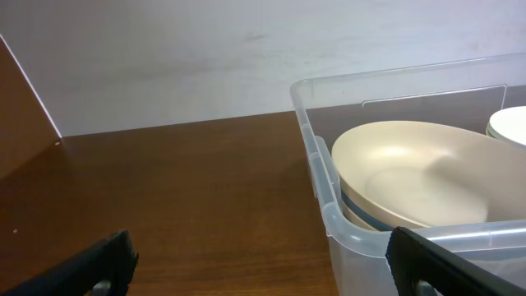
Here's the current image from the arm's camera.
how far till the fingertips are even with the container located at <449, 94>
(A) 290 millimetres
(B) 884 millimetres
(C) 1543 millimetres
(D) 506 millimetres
(A)
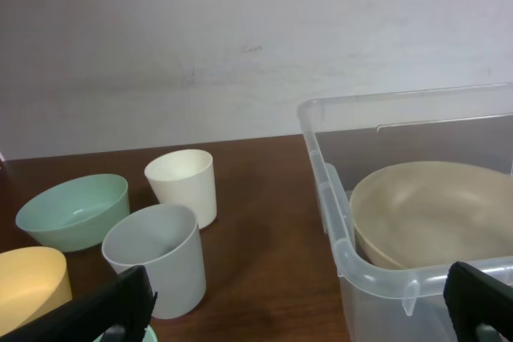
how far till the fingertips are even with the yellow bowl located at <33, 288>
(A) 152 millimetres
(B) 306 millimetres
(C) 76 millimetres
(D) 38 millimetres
(A)
